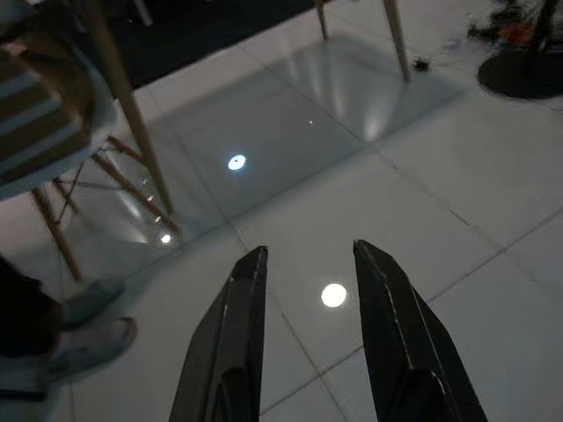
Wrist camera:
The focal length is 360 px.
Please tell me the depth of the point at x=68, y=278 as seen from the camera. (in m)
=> The point at x=68, y=278 sits about 1.102 meters away.
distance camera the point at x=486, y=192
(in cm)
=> The camera is 98.4 centimeters from the point at x=486, y=192.
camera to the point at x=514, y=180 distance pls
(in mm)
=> That's 992 millimeters.
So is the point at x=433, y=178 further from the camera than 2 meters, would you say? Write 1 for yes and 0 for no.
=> 0
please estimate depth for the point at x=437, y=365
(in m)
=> Its depth is about 0.066 meters.
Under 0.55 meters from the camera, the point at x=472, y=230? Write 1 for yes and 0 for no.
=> 0
